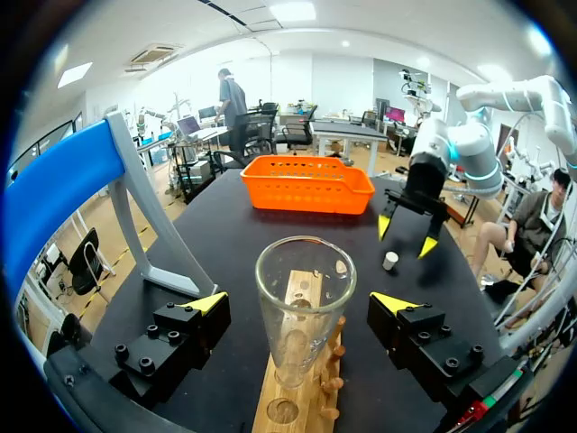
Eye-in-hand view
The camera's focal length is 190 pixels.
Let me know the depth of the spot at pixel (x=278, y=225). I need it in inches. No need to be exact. roughly 15 inches
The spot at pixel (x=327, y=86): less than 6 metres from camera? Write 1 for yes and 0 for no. 1
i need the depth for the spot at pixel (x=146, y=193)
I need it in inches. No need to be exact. roughly 6 inches
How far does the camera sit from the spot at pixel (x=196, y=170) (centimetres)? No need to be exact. roughly 219 centimetres
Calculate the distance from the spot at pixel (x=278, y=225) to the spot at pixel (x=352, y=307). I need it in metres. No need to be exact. roughly 0.22 metres
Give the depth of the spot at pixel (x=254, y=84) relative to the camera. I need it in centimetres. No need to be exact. roughly 397 centimetres
